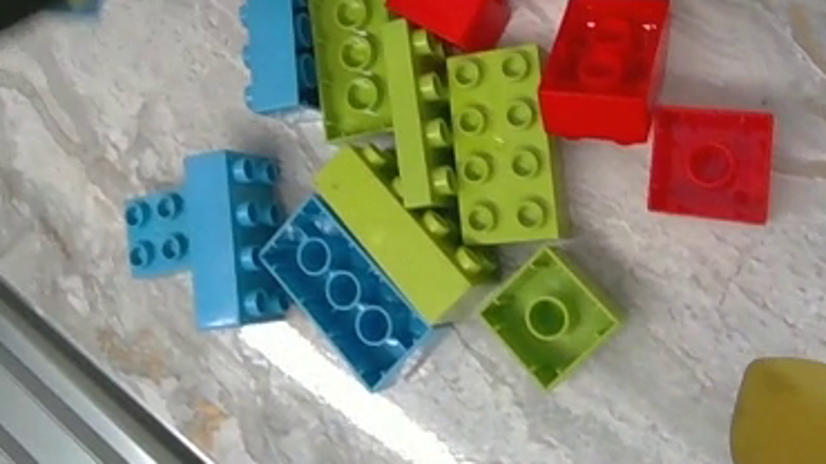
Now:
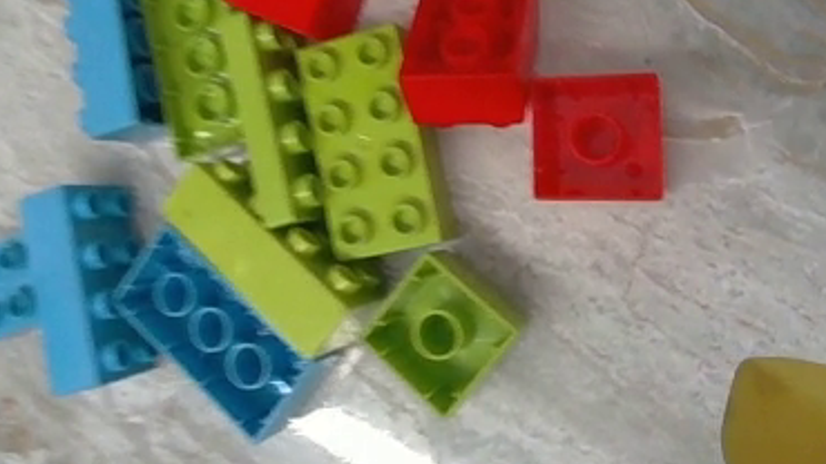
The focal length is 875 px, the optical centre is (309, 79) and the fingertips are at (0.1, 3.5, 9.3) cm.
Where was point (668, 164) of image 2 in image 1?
[773, 195]
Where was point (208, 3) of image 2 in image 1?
[367, 7]
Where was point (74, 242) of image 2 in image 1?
[231, 200]
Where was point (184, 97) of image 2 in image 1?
[337, 86]
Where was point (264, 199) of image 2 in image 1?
[405, 183]
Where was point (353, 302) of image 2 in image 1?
[475, 280]
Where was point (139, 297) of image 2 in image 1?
[280, 255]
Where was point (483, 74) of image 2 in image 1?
[613, 97]
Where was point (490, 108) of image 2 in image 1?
[616, 127]
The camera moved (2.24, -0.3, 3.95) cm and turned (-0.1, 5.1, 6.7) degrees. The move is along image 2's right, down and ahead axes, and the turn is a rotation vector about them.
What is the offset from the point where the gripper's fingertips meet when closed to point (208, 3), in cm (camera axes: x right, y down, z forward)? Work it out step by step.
Match in image 1: (367, 7)
Lens distortion: small
Without the rotation = (367, 7) rotated by (0.1, -5.1, -6.7) degrees = (280, 4)
Disparity in x = 280 - 208 = 72 px
Pixels from centre = 280 - 309 = -29 px
Depth = (focal length * move right - pixels from centre * move ahead) / disparity = (875 * 2.24 - (-29) * 3.95) / 72 = (1960 - (-114.55)) / 72 = 2074.55 / 72 = 28.8 cm
Right of the camera = (x - centre x) * depth / focal length = (208 - 309) * 28.8 / 875 = -3.3 cm
Down from the camera = (y - centre y) * depth / focal length = (3 - 79) * 28.8 / 875 = -2.5 cm
From the fingertips = (right, down, depth) - fingertips = (-3.3, -2.5, 28.8) - (0.1, 3.5, 9.3) = (-3.4, -6.0, 19.5) cm
Between the fingers? no
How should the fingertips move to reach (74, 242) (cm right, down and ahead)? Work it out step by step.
Match in image 1: (231, 200)
Lens distortion: small
Without the rotation = (231, 200) rotated by (0.1, -5.1, -6.7) degrees = (167, 213)
Disparity in x = 167 - 74 = 93 px
Pixels from centre = 167 - 309 = -142 px
Depth = (focal length * move right - pixels from centre * move ahead) / disparity = (875 * 2.24 - (-142) * 3.95) / 93 = (1960 - (-560.9)) / 93 = 2520.9 / 93 = 27.1 cm
Right of the camera = (x - centre x) * depth / focal length = (74 - 309) * 27.1 / 875 = -7.3 cm
Down from the camera = (y - centre y) * depth / focal length = (242 - 79) * 27.1 / 875 = 5.0 cm
From the fingertips = (right, down, depth) - fingertips = (-7.3, 5.0, 27.1) - (0.1, 3.5, 9.3) = (-7.4, 1.5, 17.8) cm
Between the fingers? no
